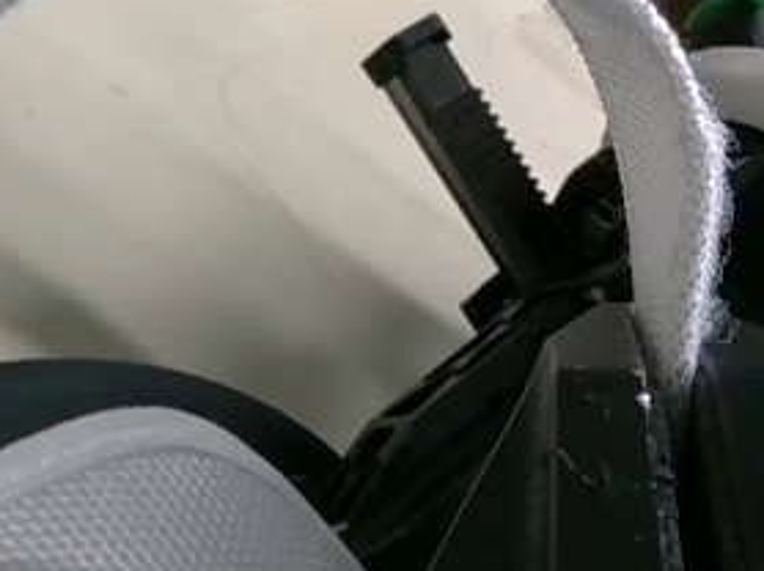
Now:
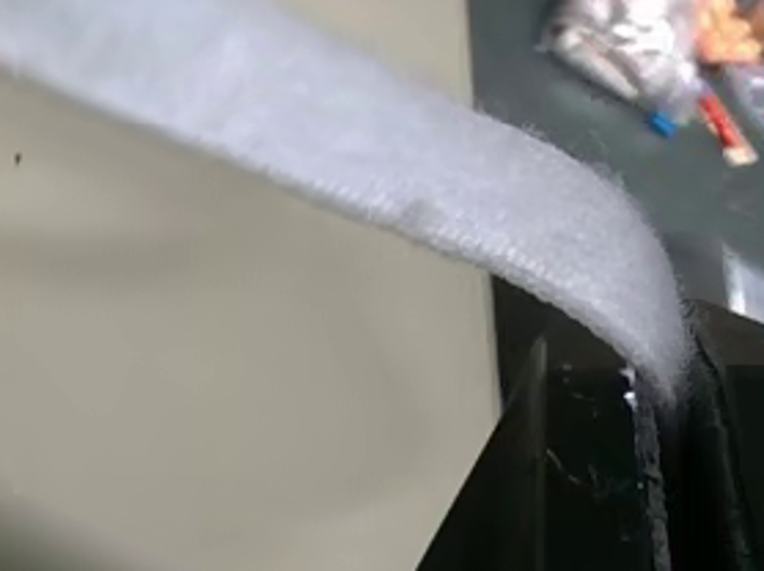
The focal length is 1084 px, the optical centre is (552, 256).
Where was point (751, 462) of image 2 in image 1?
on the gripper
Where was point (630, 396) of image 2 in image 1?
on the gripper
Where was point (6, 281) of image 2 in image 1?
out of view
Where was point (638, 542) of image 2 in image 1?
on the gripper
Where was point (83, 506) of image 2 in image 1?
out of view
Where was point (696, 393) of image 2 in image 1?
on the gripper
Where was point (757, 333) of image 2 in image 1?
on the gripper
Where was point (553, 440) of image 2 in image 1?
on the gripper
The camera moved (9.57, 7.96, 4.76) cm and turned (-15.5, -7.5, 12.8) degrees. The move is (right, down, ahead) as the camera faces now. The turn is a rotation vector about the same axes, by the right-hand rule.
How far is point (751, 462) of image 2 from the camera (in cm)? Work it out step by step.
In image 1: it moves with the camera, so can't triangulate
Depth ≈ 6.8 cm
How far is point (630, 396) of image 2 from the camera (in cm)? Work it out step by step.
In image 1: it moves with the camera, so can't triangulate
Depth ≈ 7.3 cm
